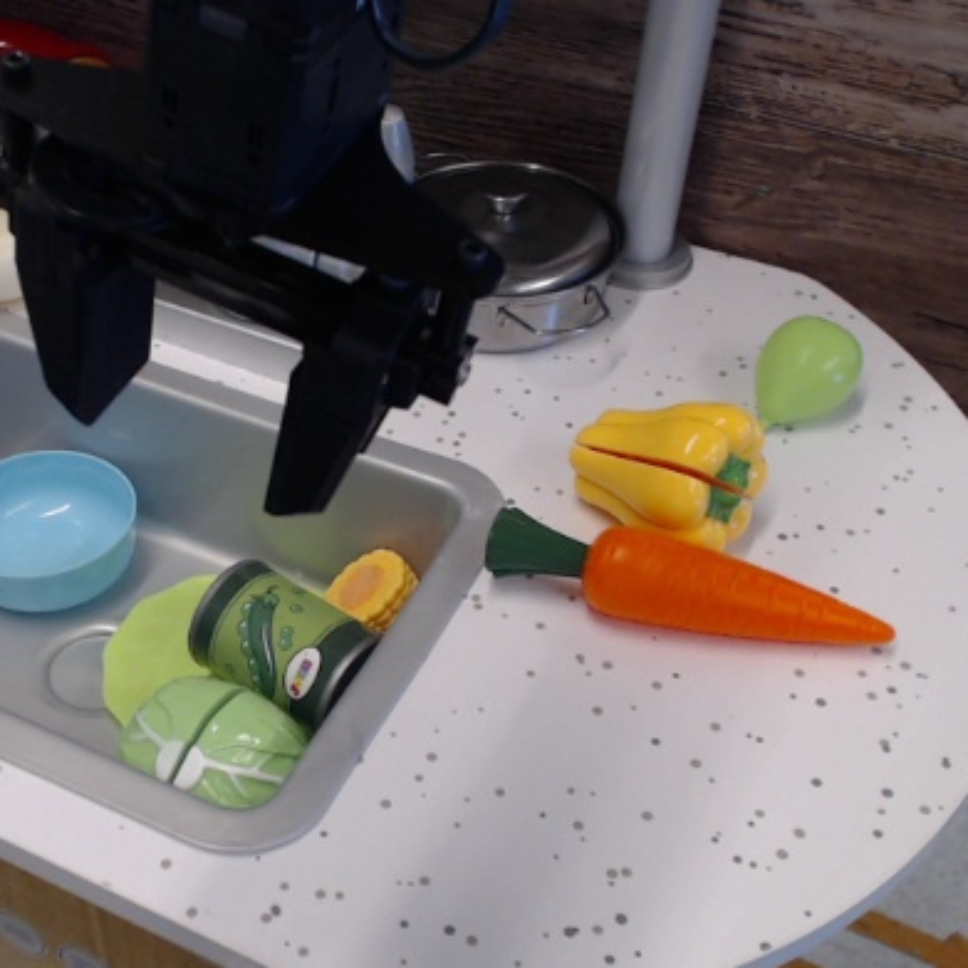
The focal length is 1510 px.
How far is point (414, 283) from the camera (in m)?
0.268
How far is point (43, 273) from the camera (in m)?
0.286
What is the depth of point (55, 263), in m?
0.282
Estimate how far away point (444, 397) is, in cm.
27.1
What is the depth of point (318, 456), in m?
0.283
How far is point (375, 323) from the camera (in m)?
0.264
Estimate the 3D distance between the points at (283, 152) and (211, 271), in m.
0.036
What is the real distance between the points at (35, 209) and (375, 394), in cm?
7.1
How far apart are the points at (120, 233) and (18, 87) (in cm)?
3.1
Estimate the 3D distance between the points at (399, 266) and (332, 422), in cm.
3.3
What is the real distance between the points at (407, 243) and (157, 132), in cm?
4.6
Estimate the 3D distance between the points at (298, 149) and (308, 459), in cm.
5.9
